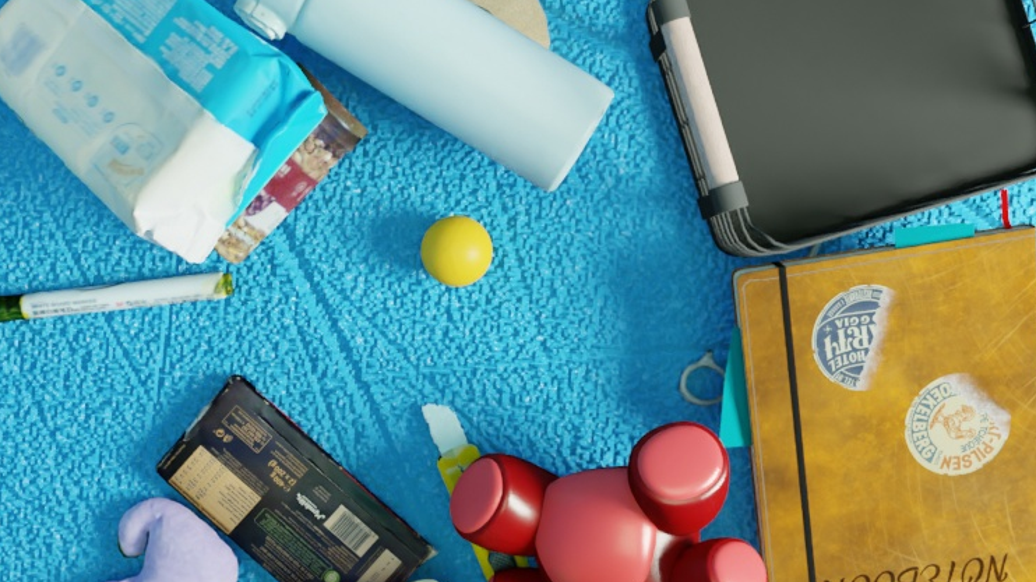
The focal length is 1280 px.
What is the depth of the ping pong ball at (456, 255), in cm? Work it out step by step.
Edge pixels: (420, 251), (493, 251)
Actual size ≈ 4.1 cm
Apparent size = 493 - 420 = 73 px
Depth = focal length · actual size / apparent size = 1280 · 4.1 / 73 = 71.9 cm
